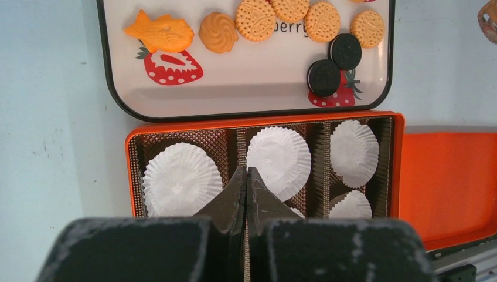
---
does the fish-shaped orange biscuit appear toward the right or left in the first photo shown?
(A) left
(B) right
A
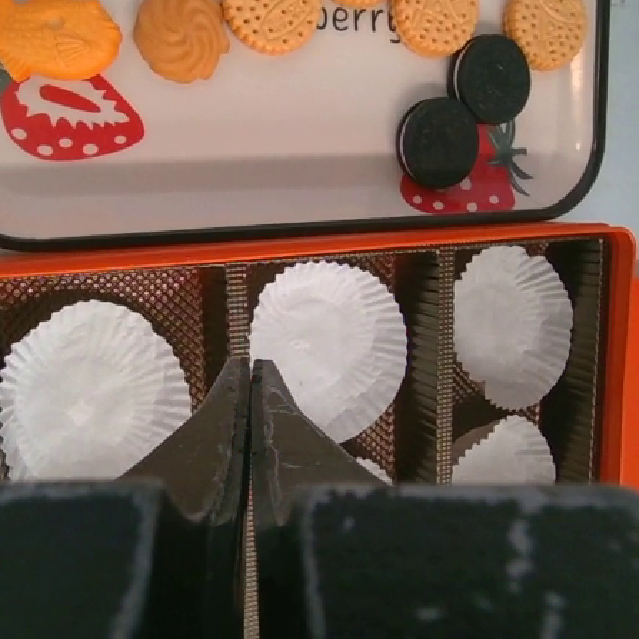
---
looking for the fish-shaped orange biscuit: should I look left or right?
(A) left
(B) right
A
